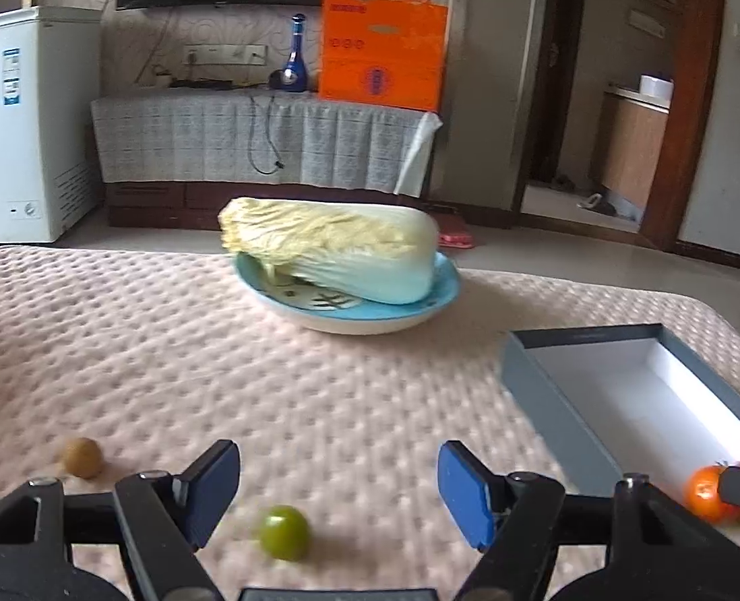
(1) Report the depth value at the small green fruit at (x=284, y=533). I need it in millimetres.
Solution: around 208 millimetres
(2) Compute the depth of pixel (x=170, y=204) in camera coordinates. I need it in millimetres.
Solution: around 1712 millimetres
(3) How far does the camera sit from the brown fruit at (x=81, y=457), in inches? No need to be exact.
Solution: around 9 inches
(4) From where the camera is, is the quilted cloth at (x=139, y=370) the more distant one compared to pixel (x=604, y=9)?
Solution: no
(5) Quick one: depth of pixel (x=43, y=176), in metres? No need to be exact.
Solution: around 1.40 metres
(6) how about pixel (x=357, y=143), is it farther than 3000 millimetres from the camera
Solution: no
